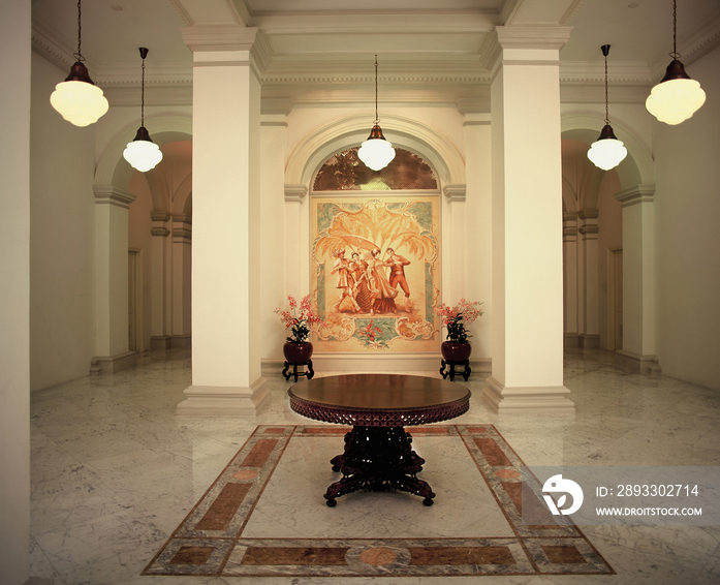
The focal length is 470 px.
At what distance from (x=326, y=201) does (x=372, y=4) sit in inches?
152

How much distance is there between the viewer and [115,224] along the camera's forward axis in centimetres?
891

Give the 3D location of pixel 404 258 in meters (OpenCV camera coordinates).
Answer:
(0.86, -0.65, 9.12)

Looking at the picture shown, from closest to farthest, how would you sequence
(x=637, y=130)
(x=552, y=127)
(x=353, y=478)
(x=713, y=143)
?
(x=353, y=478)
(x=552, y=127)
(x=713, y=143)
(x=637, y=130)

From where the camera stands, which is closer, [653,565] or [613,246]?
[653,565]

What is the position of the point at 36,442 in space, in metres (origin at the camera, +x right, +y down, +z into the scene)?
(-3.38, 1.57, 4.90)

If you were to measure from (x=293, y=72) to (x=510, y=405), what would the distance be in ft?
21.5

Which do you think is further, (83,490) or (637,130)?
(637,130)

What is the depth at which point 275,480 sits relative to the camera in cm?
387

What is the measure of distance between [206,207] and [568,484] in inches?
194

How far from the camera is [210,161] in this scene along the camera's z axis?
590 centimetres

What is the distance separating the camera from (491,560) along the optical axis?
2689mm

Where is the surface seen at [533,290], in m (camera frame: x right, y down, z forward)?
(2.18, -0.02, 5.90)

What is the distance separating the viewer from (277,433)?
514 cm

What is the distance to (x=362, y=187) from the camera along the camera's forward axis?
9.27 meters

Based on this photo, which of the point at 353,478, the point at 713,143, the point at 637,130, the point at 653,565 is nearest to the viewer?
the point at 653,565

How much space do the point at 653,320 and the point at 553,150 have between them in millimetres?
4602

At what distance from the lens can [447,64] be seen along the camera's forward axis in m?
8.04

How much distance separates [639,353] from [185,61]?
9664mm

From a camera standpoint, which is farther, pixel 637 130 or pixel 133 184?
pixel 133 184

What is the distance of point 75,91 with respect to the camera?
548 centimetres

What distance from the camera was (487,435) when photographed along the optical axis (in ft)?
16.4

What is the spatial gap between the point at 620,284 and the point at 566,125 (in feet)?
16.5
